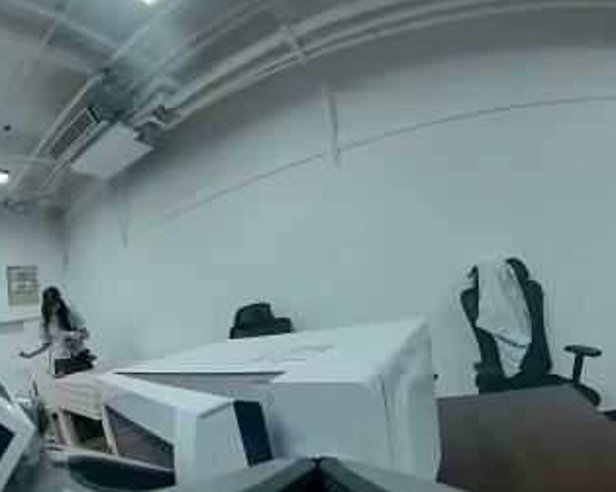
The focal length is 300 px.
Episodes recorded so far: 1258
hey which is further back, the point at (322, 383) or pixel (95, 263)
pixel (95, 263)
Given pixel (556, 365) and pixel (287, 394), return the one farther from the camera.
pixel (556, 365)
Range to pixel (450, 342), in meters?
1.69
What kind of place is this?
It looks like an office or workroom with plain white walls and exposed pipes on the ceiling.
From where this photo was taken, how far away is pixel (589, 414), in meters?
0.38
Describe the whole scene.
A big white box-like object fills the lower middle of the view, next to a dark brown tabletop. Behind it are two black chairs, one with a light cloth draped over its back. A person with long dark hair stands on the left, and pipes and an air unit run along the ceiling.
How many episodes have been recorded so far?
1258 episodes
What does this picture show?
It shows a white-walled room with a large white box-like object in front, black office chairs behind it, and a person standing off to the left.
